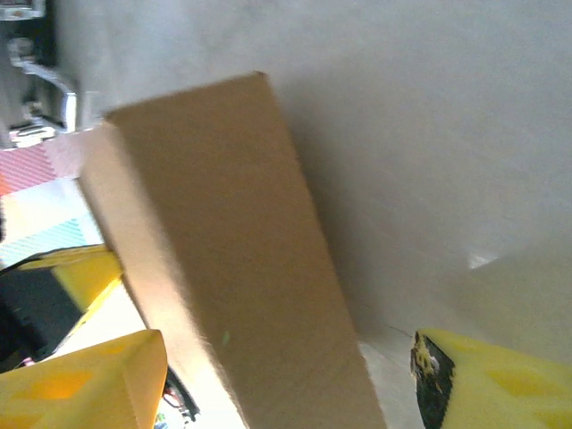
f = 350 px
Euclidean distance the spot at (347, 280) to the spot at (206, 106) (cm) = 8
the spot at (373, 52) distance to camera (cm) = 8
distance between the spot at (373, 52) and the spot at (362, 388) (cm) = 10
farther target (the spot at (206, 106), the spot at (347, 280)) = spot at (347, 280)
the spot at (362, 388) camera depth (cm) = 11
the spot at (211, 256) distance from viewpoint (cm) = 8
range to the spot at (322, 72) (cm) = 10
